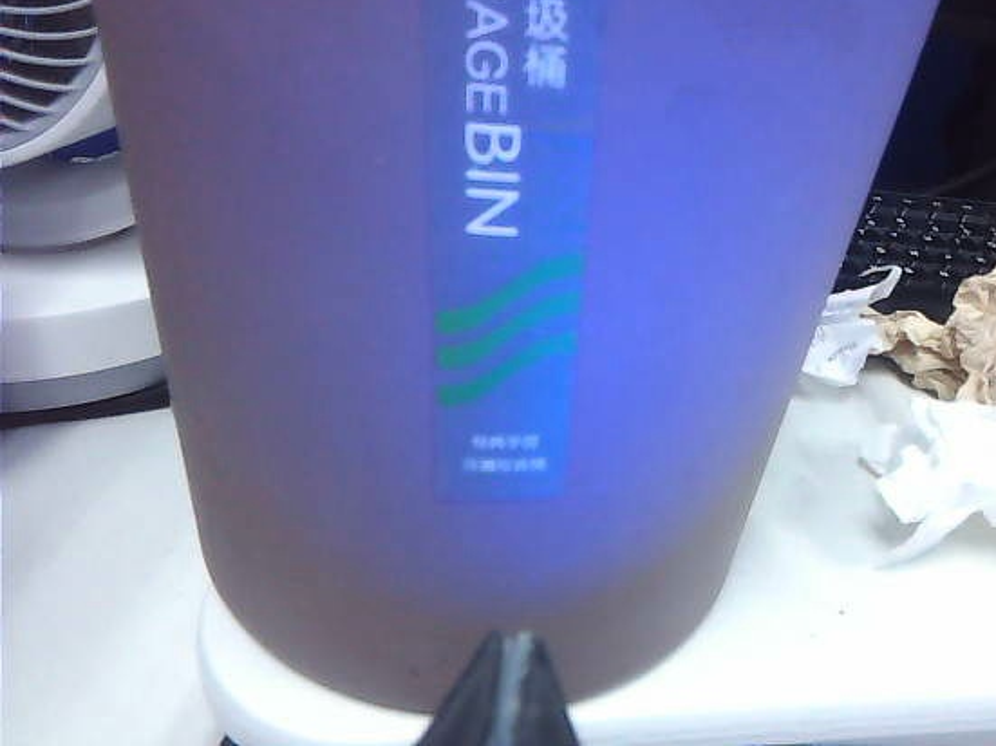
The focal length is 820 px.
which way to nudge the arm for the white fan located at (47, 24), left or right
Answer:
Left.
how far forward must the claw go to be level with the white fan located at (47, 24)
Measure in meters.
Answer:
0.25 meters.
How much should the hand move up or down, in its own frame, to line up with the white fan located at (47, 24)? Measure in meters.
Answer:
Up: 0.03 meters.
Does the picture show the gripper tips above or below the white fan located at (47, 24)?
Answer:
Below.
